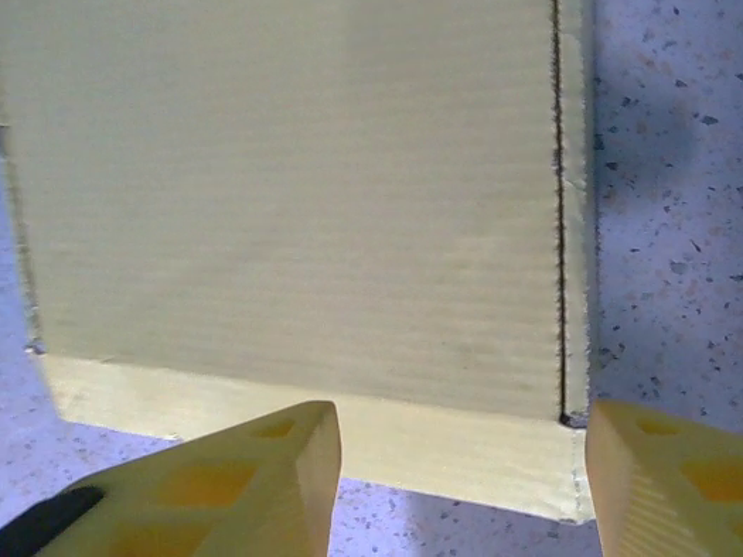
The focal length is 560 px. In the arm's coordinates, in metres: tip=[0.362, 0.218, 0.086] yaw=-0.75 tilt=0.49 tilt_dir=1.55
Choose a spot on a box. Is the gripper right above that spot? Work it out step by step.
Box: at (299, 136)
Going straight down, the gripper lands at: (522, 349)
Error right in the image ~ -0.060 m
Error up in the image ~ 0.053 m
Image right, in the arm's axes = (cos(yaw), sin(yaw)) = (cos(-0.75), sin(-0.75)) = (0.732, -0.682)
Image up, in the arm's axes = (-sin(yaw), cos(yaw)) = (0.682, 0.732)
Move = error right * image right + error up * image up = -0.060 * (0.732, -0.682) + 0.053 * (0.682, 0.732) = (-0.008, 0.080) m
New position = tip + move = (0.362, 0.218) + (-0.008, 0.080) = (0.354, 0.298) m
Distance to move = sqrt((-0.008)**2 + 0.080**2) = 0.080 m
Lined up (within 0.02 m)? 0.080 >= 0.02, so no
